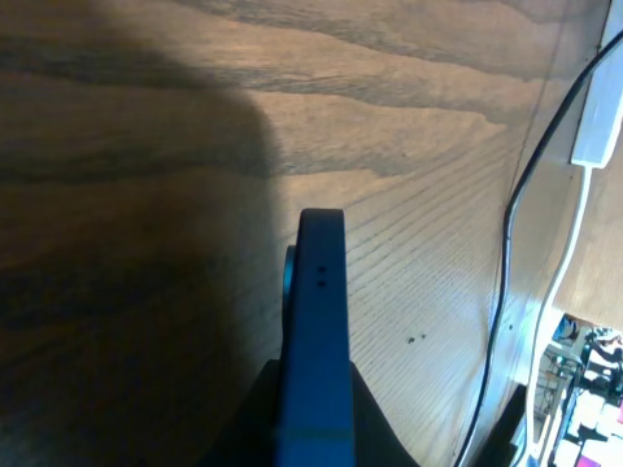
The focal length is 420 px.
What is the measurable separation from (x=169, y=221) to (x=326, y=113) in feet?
0.143

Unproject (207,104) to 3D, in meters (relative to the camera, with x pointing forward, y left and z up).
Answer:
(0.070, 0.017, 0.022)

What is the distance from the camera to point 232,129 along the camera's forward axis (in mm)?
76

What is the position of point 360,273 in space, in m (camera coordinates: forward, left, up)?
(0.128, -0.015, -0.012)

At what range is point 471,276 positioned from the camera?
22.7 cm

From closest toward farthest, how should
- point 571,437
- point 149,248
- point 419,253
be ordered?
1. point 149,248
2. point 419,253
3. point 571,437

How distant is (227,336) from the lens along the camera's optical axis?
9.1 cm

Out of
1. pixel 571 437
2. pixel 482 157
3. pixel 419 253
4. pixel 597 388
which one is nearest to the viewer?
pixel 419 253

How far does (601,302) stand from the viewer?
0.771 meters

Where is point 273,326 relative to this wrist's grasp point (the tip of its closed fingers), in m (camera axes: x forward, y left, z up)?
(0.007, 0.009, 0.011)

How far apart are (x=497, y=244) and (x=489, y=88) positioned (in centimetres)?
11.4

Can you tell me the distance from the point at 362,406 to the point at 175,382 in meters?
0.037

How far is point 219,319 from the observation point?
0.285ft

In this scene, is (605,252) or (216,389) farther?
(605,252)

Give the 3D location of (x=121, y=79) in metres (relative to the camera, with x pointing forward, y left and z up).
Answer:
(0.059, 0.026, 0.021)

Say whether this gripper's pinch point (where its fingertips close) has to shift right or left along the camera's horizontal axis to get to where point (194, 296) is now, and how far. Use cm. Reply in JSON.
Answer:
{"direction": "left", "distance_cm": 2.2}

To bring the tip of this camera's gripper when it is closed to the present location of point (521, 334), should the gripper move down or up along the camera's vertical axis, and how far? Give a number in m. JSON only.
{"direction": "down", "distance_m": 0.069}

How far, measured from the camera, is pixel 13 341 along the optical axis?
0.057 metres

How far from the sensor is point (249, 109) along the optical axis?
78mm

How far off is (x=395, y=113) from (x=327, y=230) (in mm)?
52

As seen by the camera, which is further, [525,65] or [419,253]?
[525,65]

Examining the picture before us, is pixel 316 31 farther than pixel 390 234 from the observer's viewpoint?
No

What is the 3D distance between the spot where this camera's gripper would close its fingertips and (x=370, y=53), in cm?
7.9

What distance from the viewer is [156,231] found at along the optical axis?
0.070m

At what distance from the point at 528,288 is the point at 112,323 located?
39.1 centimetres

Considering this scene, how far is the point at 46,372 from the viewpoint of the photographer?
0.062 meters
